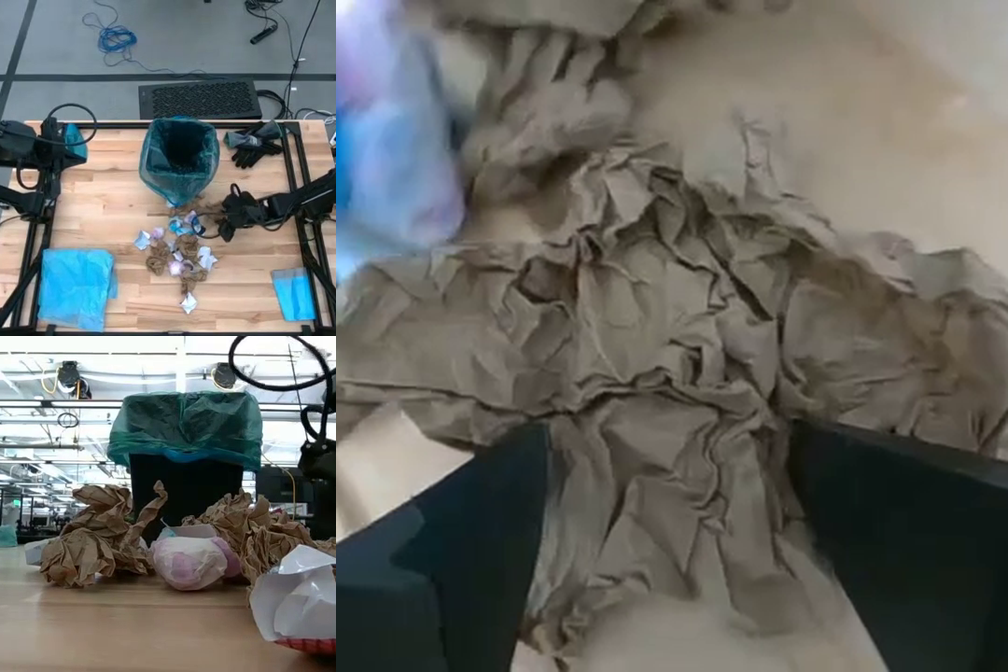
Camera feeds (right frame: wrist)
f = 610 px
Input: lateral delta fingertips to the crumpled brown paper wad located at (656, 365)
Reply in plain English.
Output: For the fingers to line up with the crumpled brown paper wad located at (656, 365), the hand should shift 0.3 cm left.
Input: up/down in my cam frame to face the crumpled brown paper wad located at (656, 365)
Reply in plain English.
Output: To be aimed dead at the crumpled brown paper wad located at (656, 365), I should move in my camera view up.
